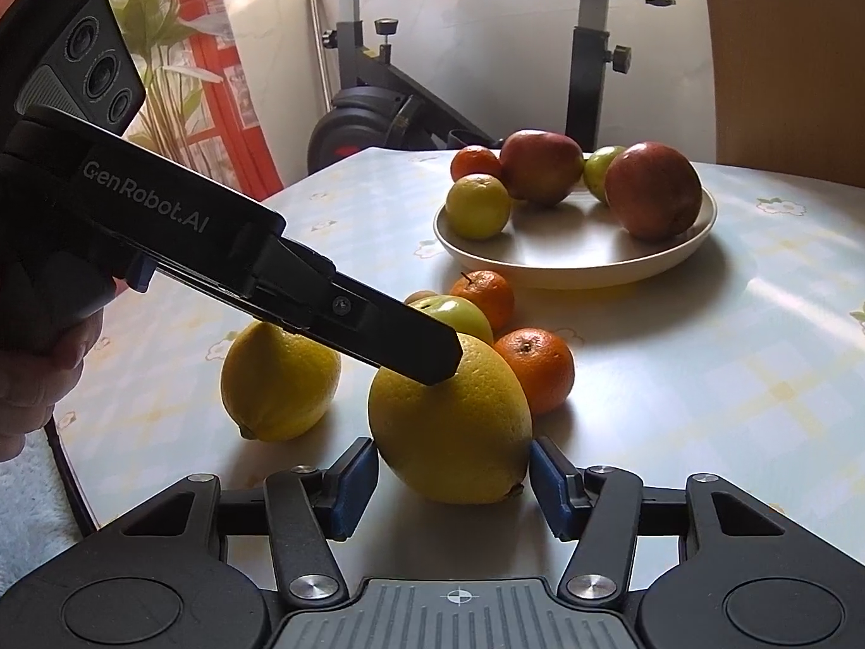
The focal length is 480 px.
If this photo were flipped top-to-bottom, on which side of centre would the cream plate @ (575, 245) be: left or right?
right
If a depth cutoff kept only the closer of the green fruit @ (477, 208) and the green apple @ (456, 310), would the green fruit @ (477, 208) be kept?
no
